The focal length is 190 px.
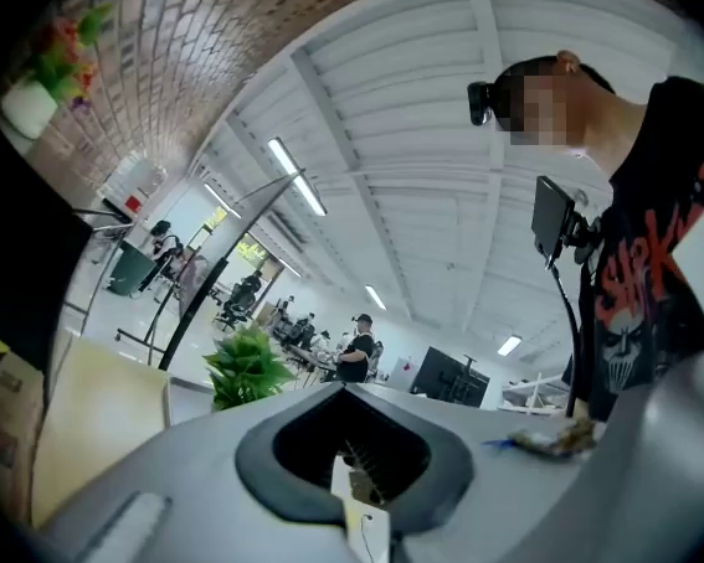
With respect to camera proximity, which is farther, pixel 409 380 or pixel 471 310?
pixel 409 380

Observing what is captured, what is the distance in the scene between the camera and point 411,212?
2.291m

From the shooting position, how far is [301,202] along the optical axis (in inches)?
132.27

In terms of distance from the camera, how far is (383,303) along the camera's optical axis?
466.3 cm

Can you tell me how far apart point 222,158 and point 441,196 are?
4.291m

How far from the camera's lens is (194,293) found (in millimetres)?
594

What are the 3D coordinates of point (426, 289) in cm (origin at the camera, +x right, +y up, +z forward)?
(154.0, -16.1, 369.2)

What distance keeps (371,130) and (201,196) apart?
15.889 feet

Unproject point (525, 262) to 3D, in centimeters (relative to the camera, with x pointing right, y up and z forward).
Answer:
(216.4, 26.7, 180.7)

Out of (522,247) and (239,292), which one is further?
(239,292)

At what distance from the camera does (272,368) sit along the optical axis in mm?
362

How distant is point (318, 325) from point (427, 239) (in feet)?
11.106

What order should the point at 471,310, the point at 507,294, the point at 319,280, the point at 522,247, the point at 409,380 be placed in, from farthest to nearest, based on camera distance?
1. the point at 319,280
2. the point at 409,380
3. the point at 471,310
4. the point at 507,294
5. the point at 522,247

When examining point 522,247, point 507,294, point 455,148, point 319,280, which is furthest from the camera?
point 319,280

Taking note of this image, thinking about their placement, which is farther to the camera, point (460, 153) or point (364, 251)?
point (364, 251)

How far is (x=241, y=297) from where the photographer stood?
12.341 ft

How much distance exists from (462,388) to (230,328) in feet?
14.423

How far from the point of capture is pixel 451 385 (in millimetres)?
2208

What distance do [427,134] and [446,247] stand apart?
152.1 cm

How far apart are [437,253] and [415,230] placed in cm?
51.8

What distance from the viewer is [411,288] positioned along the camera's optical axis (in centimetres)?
398.8

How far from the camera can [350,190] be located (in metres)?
2.475

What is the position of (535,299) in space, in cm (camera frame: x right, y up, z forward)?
(280.4, -24.8, 212.5)
